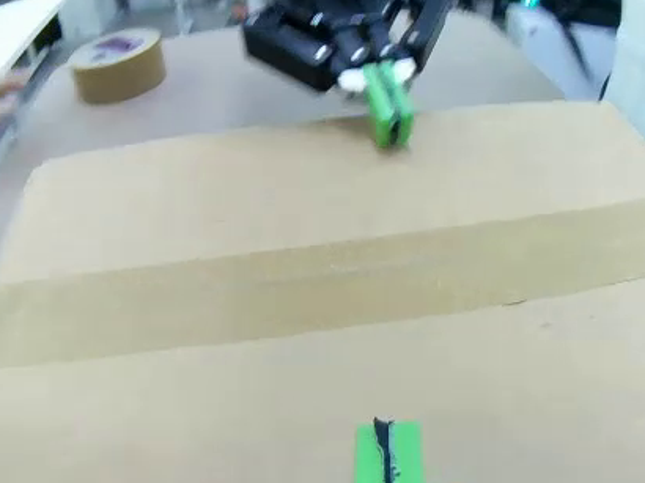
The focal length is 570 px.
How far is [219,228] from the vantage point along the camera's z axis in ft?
0.82

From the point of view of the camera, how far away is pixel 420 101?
544 mm

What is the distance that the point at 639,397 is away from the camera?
0.561ft

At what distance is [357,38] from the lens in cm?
29.3

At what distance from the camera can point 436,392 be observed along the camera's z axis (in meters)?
0.18

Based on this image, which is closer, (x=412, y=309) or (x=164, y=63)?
(x=412, y=309)

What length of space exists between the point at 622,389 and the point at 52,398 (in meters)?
0.20

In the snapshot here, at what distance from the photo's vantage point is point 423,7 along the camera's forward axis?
30.9 centimetres

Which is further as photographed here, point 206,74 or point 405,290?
point 206,74

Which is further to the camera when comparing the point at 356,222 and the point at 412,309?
the point at 356,222

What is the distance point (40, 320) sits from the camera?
0.21m

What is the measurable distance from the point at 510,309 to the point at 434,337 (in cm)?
3.3

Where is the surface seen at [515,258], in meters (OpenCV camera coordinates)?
(0.079, 0.006, 0.225)

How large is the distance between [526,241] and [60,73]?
67.1 centimetres

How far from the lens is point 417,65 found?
0.984 ft

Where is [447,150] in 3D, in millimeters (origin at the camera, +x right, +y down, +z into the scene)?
(64, -48, 287)

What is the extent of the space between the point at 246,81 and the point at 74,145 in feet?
0.64

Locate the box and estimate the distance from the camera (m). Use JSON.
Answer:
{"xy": [321, 307], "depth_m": 0.212}
